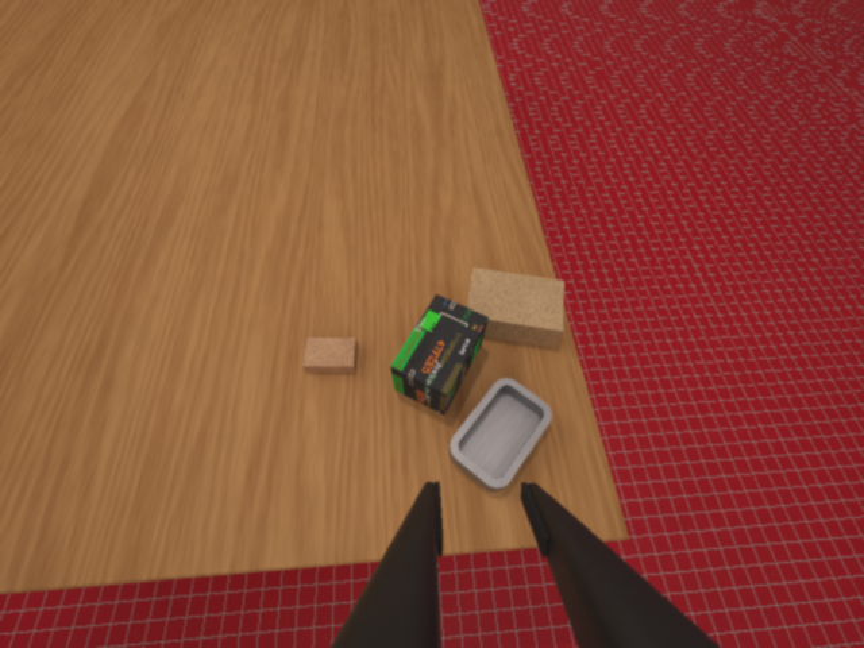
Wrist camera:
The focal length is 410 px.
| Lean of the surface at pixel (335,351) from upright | 90° |
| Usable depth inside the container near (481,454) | 2.1 cm |
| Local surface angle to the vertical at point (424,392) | 0° |
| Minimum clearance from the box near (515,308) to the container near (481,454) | 6.3 cm |
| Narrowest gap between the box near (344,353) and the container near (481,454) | 13.8 cm |
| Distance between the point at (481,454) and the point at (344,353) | 18.9 cm |
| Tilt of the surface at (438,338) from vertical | 90° |
